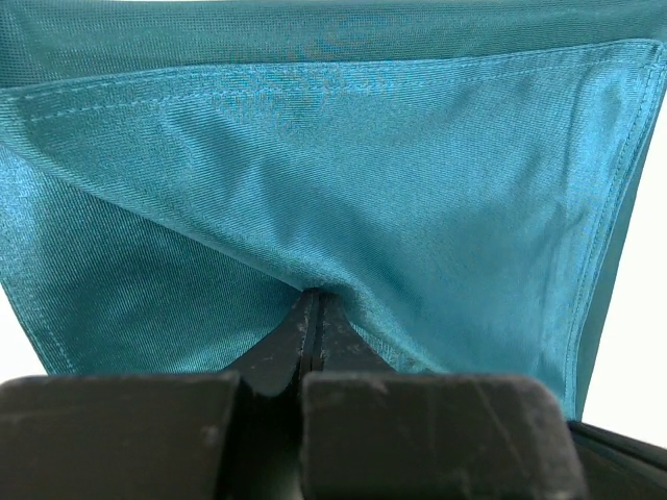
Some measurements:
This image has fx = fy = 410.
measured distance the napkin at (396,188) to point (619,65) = 99 millimetres
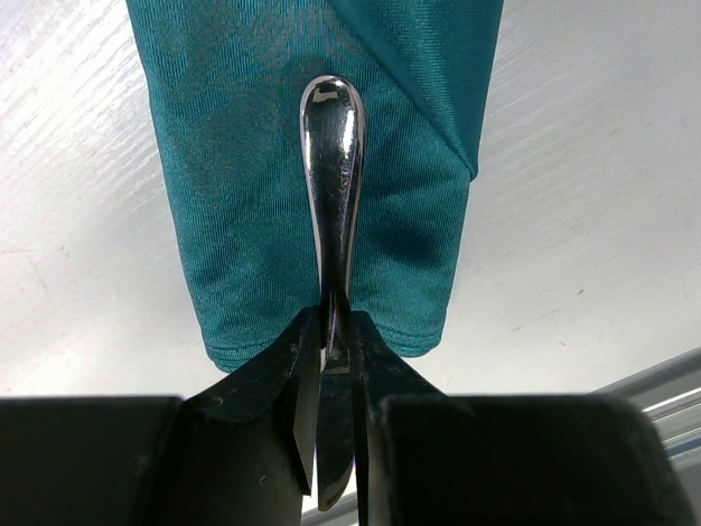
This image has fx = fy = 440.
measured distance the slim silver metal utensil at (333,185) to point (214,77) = 43 millimetres
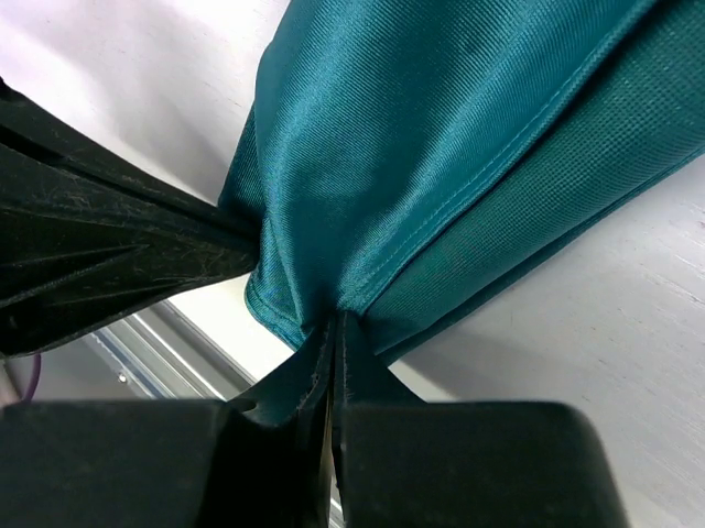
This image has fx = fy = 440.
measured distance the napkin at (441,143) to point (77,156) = 97 millimetres
